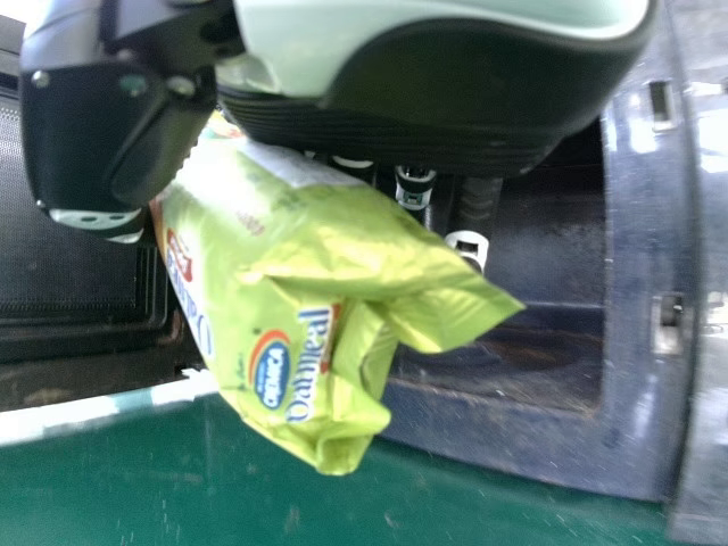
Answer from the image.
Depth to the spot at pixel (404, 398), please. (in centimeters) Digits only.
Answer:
21.3
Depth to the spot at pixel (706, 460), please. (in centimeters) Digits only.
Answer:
11.1
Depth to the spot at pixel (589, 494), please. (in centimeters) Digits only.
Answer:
15.4
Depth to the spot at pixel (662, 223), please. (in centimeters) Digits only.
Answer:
13.7
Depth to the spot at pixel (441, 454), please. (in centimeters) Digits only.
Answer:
19.6
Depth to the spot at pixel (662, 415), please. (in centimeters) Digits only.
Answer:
13.6
